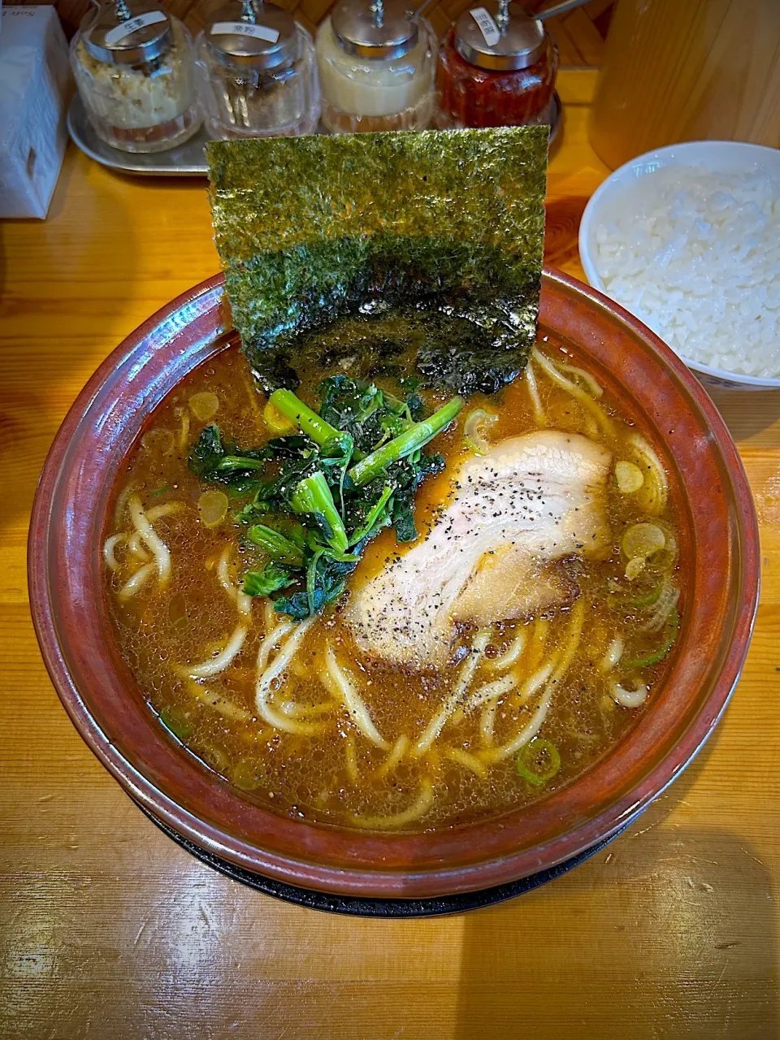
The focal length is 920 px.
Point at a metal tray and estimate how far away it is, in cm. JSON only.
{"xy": [175, 156], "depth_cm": 42.2}
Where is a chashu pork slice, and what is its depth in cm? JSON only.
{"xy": [489, 548], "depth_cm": 30.9}
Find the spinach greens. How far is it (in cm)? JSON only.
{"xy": [325, 486], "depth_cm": 28.7}
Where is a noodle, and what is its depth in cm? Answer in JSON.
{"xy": [547, 693], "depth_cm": 28.1}
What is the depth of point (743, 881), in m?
0.289
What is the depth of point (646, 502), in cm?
30.5
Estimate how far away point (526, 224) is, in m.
0.299
